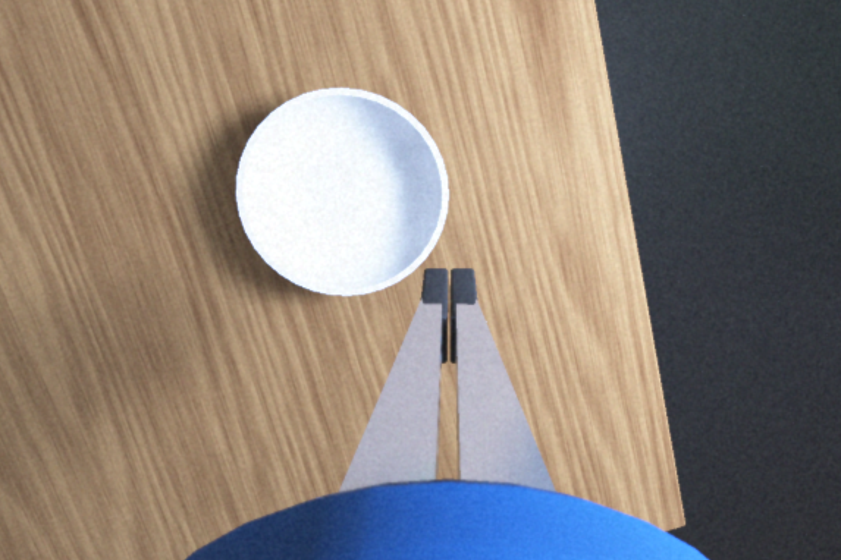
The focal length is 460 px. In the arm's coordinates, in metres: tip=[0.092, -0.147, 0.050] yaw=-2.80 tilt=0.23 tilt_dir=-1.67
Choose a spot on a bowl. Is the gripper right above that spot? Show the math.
Bowl: pixel (342, 191)
Where the gripper would land: (431, 236)
Offset right in the image ≈ -0.050 m
Offset up in the image ≈ 0.026 m
Image right, in the arm's axes = (cos(yaw), sin(yaw)) = (cos(-2.80), sin(-2.80)) = (-0.942, -0.335)
Image up, in the arm's axes = (-sin(yaw), cos(yaw)) = (0.335, -0.942)
Move = offset right × image right + offset up × image up = -0.050 × (-0.942, -0.335) + 0.026 × (0.335, -0.942) = (0.056, -0.008) m
Target = tip + move = (0.092, -0.147) + (0.056, -0.008) = (0.148, -0.155) m
Length of the move = √(0.056² + (-0.008)²) = 0.057 m
Lined up (within 0.02 m)? 0.057 ≥ 0.02, so no
